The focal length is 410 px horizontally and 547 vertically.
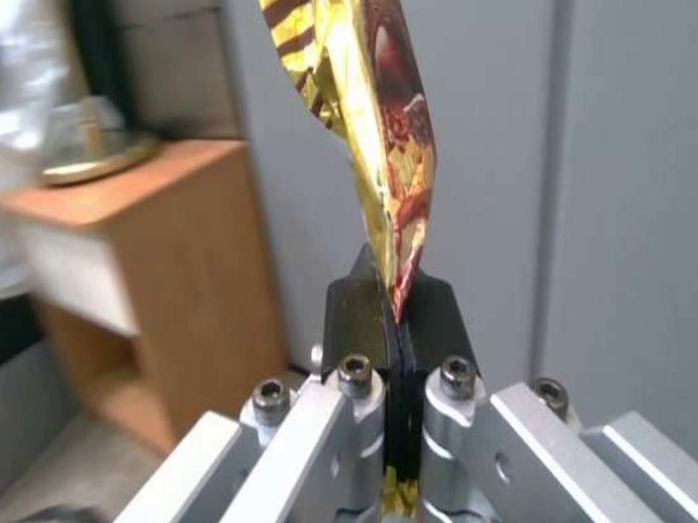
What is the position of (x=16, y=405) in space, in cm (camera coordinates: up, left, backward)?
(-23.8, 73.1, -87.8)

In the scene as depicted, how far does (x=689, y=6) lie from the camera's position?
0.413 metres

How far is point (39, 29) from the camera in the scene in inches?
35.05

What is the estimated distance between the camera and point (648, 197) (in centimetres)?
49.7

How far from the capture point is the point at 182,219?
2.415ft

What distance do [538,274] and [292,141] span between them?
1.486ft

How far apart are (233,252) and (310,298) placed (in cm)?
18.2

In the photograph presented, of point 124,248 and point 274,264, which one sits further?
point 274,264

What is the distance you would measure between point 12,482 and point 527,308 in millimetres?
1089

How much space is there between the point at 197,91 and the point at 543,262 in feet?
2.283

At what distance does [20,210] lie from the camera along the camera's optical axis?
0.716 metres

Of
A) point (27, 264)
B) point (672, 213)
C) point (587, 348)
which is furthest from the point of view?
point (27, 264)

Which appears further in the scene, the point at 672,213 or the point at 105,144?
the point at 105,144

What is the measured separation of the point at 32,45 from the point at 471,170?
3.104 feet

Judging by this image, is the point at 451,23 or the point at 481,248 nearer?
the point at 451,23

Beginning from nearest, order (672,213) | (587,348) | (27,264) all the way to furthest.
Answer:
1. (672,213)
2. (587,348)
3. (27,264)

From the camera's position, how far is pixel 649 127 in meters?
0.469

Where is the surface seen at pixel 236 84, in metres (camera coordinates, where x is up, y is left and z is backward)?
(0.251, 0.214, -0.775)

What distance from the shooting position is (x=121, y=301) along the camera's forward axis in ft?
2.183

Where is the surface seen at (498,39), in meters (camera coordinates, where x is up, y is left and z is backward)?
(0.209, -0.187, -0.518)

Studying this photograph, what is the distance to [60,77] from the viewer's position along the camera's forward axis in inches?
36.74

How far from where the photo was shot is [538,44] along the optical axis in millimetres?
496

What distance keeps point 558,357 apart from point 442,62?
389 mm
